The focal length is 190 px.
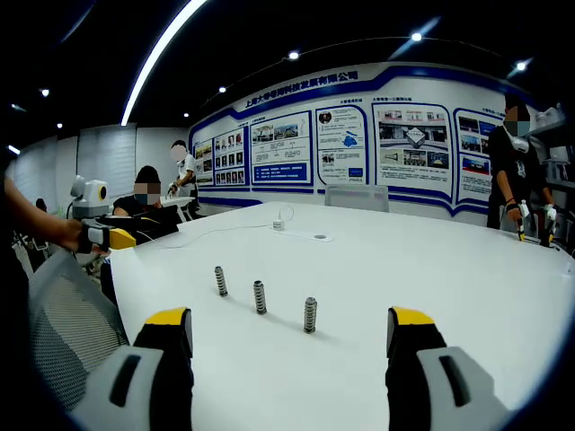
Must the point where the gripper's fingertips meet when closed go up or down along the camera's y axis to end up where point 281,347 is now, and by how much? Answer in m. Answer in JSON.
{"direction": "down", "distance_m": 0.101}

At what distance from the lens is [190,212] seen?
7.983 feet

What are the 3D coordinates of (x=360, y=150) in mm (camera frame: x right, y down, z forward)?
(834, -862, 2031)

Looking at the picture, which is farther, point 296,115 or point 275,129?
point 275,129

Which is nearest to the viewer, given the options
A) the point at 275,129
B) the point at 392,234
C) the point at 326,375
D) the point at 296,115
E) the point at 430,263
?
the point at 326,375

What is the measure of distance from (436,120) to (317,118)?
1.526 m

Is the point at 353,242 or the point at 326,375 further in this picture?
the point at 353,242

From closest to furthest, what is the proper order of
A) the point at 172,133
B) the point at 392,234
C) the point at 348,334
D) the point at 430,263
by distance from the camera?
1. the point at 348,334
2. the point at 430,263
3. the point at 392,234
4. the point at 172,133

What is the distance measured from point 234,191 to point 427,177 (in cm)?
317.4

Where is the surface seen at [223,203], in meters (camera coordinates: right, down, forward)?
(-1.405, -0.403, 3.762)

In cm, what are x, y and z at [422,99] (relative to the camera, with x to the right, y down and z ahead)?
(150.3, -140.8, 140.8)

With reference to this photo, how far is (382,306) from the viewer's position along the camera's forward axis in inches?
10.66

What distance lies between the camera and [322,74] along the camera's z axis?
2012mm

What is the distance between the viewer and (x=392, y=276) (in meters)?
0.360

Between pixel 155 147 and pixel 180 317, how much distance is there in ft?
16.738

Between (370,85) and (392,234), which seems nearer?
(392,234)

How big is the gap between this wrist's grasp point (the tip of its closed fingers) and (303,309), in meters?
0.180

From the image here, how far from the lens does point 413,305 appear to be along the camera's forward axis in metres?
0.255

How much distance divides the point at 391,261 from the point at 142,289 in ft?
1.957

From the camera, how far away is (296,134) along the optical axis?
2.463 meters

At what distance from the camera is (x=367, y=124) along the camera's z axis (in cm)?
189.2

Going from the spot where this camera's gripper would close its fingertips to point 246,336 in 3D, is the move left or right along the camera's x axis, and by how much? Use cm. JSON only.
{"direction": "left", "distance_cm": 6.6}

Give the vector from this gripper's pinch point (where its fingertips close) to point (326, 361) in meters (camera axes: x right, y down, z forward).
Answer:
(0.040, 0.107, 0.056)

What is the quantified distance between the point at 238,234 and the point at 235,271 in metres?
0.283

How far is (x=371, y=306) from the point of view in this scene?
27.6 centimetres

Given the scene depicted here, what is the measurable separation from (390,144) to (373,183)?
20.58 inches

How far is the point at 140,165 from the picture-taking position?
130.08 inches
